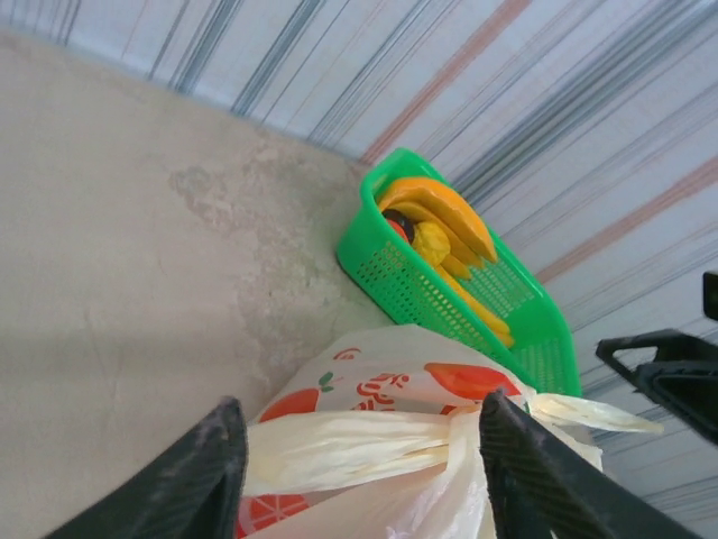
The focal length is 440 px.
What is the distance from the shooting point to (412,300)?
49.1 centimetres

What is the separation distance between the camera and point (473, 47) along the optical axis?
67.2 cm

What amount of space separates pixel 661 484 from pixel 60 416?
86.6 centimetres

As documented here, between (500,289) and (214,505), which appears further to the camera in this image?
(500,289)

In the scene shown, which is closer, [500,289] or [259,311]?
[259,311]

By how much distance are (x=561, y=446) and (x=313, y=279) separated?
410mm

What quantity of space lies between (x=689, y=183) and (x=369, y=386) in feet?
2.50

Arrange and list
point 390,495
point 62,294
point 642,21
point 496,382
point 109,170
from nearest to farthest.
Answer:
1. point 390,495
2. point 496,382
3. point 62,294
4. point 109,170
5. point 642,21

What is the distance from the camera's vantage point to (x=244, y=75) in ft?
1.85

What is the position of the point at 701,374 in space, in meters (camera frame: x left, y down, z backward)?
(-0.264, 0.082, -0.329)

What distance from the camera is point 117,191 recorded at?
36.6cm

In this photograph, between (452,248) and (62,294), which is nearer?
(62,294)

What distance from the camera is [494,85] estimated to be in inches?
29.96

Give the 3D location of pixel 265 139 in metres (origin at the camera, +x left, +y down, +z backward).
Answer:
(0.118, -0.167, -0.577)

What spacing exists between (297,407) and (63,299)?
6.81 inches

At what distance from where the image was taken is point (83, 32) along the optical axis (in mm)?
452

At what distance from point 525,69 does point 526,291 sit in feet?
1.28

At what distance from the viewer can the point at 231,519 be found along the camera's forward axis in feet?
0.28

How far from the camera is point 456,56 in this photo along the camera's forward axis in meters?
0.67

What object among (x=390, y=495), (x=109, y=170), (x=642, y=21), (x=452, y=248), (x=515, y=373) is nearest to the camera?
(x=390, y=495)

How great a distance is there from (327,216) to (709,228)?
2.065 feet

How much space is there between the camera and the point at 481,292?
693mm

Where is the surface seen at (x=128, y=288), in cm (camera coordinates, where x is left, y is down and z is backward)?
(16.8, 1.6, -32.2)
